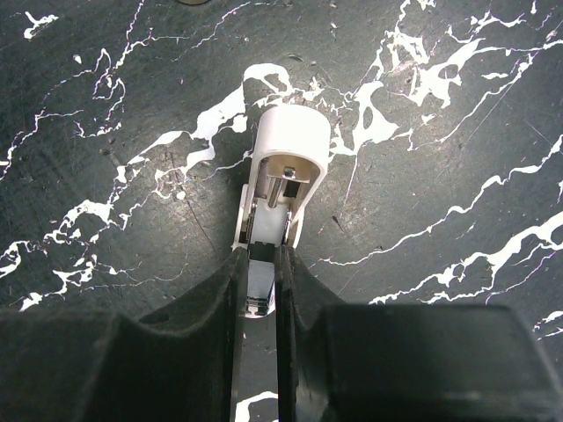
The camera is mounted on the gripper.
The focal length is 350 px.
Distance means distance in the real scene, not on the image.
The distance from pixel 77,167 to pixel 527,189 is 22.0 cm.
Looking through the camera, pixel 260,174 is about 13.0 cm away.
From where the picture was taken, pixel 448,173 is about 17.0 cm away.
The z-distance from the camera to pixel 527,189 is 17.5 cm.
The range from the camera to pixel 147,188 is 16.1 cm.
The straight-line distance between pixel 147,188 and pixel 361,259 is 11.0 cm.
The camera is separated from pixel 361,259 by 17.7 cm.
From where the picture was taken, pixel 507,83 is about 16.2 cm away.
